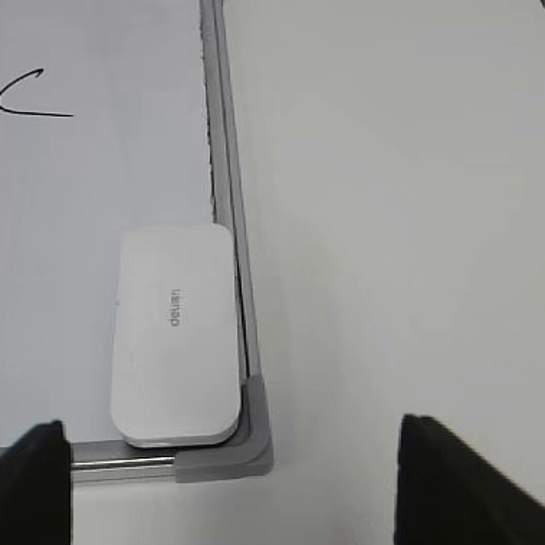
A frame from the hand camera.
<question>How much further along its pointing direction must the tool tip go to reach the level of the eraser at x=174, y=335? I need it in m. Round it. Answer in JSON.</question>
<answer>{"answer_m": 0.22}</answer>
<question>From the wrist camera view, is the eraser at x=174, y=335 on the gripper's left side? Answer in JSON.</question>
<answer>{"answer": true}</answer>
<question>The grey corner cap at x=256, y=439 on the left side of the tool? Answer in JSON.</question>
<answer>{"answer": false}</answer>
